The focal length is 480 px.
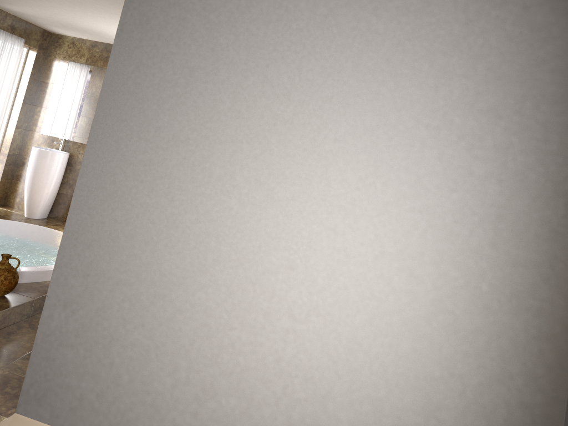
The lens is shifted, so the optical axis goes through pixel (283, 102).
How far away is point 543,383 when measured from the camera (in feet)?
6.35

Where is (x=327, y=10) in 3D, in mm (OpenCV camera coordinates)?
(211, -445, 2319)

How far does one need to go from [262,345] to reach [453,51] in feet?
5.18

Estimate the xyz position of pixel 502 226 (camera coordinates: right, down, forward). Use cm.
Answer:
(93, 53, 205)

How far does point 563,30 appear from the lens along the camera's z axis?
2.13m

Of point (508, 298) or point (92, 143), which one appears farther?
point (92, 143)

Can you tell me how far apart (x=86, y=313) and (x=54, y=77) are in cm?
525

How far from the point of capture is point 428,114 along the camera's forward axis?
2.17 m

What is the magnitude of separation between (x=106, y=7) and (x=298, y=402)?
3838 mm

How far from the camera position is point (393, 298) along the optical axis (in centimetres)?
208

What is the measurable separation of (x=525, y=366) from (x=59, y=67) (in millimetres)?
6582

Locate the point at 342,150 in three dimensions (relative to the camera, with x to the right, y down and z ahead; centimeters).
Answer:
(27, 22, 221)

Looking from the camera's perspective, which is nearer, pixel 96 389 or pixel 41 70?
pixel 96 389

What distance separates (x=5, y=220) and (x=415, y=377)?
4547 millimetres

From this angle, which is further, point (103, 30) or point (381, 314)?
point (103, 30)

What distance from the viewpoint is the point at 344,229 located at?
7.06 ft

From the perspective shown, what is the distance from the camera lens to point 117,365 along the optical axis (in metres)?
2.22

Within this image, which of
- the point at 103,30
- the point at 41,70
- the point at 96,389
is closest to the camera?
the point at 96,389

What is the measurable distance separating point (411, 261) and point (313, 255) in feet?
1.41

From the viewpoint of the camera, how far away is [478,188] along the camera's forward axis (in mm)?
2087

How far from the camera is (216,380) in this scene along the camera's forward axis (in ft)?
7.03

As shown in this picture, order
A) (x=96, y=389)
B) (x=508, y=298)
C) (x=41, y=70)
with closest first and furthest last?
1. (x=508, y=298)
2. (x=96, y=389)
3. (x=41, y=70)

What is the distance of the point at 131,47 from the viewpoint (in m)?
2.46
